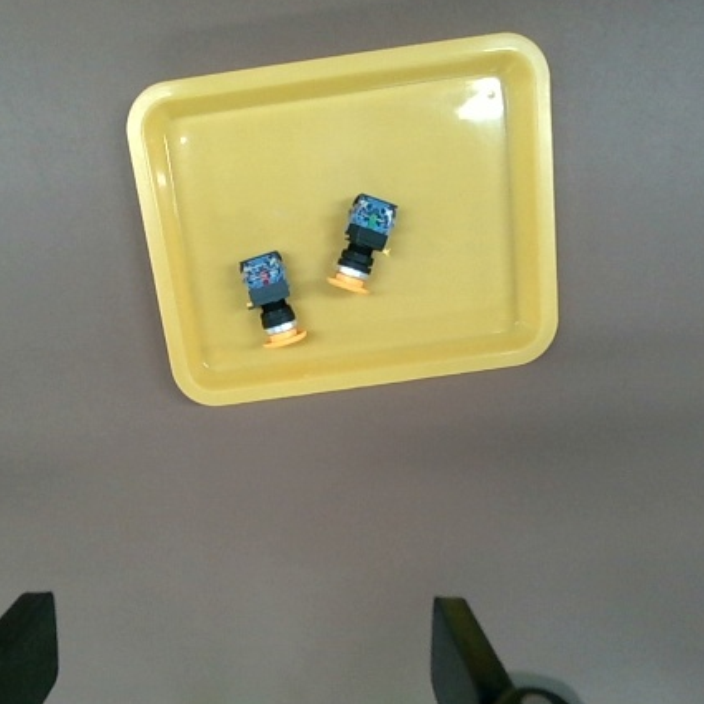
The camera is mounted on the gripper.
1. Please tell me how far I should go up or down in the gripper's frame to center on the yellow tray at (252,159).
Move 19.8 centimetres up.
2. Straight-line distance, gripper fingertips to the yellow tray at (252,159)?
It's 44.2 centimetres.
